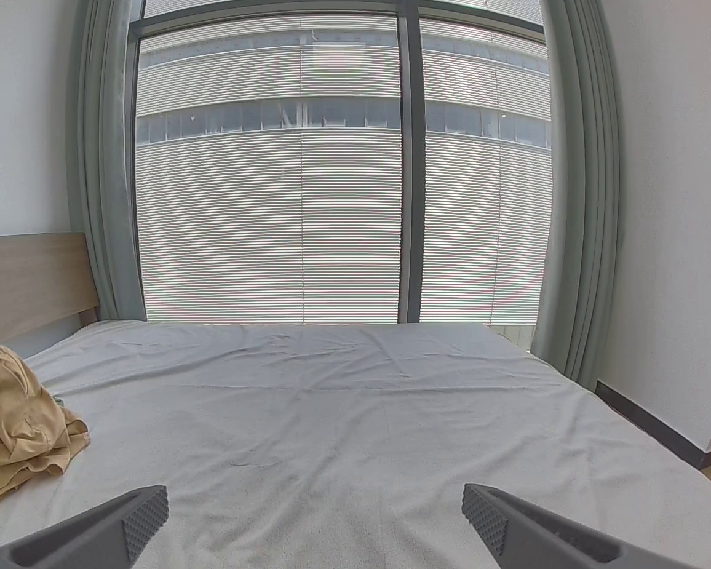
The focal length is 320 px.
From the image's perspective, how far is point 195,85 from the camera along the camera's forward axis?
55.81 inches

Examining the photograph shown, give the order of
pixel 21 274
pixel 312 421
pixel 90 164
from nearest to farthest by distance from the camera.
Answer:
pixel 312 421, pixel 21 274, pixel 90 164

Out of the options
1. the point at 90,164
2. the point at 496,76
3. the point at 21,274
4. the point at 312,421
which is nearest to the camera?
the point at 312,421

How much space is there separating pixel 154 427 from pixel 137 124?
1631 mm

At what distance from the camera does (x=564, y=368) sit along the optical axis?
58.87 inches

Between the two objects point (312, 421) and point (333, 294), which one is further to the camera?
point (333, 294)

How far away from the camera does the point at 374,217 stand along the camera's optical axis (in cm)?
158.8

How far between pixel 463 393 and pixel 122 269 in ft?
5.147

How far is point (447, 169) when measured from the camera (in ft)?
4.916

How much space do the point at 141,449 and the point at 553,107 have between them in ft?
6.836

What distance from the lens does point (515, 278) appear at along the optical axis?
1.580m

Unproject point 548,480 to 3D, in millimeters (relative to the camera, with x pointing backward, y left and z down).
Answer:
(-444, -344, 319)

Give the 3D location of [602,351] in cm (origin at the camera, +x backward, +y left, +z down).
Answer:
(-144.2, -130.7, 30.4)

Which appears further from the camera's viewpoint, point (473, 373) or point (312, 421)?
point (473, 373)

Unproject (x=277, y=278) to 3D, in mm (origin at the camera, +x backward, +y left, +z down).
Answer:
(-1558, 387, -32)

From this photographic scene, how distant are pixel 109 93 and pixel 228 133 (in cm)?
63.7

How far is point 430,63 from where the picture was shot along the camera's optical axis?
1448mm

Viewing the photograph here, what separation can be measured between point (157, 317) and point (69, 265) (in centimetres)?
53.5

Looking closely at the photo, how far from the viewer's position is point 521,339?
1.617 meters

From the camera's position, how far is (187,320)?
60.21 inches

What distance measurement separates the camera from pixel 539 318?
1.527 metres

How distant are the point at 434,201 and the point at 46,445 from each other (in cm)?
162.3
